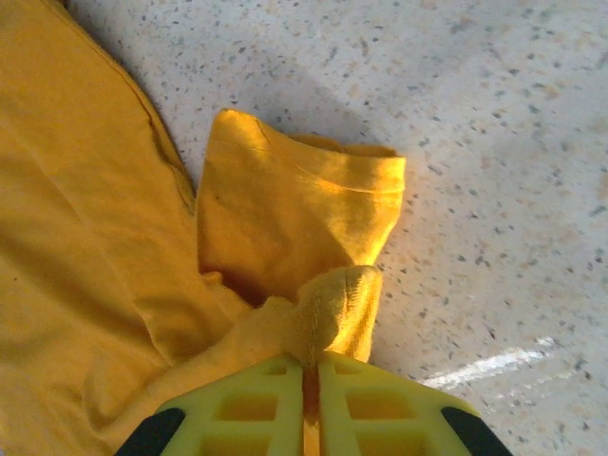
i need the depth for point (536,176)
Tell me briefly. Seen from the camera, point (536,176) lies at a depth of 119 mm.
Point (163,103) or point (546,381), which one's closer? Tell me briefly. Looking at point (546,381) and point (163,103), what sits nearer the lens is point (546,381).
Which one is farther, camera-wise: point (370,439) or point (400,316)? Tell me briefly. Of the pair point (370,439) and point (400,316), the one farther out is point (400,316).
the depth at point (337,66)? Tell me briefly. The distance from the camera to point (337,66) is 144 mm.
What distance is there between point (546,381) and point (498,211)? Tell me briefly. The segment joining point (546,381) and point (498,211) has a length of 62 mm.
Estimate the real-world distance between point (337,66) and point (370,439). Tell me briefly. Point (370,439) lies at a distance from point (337,66) of about 129 mm.
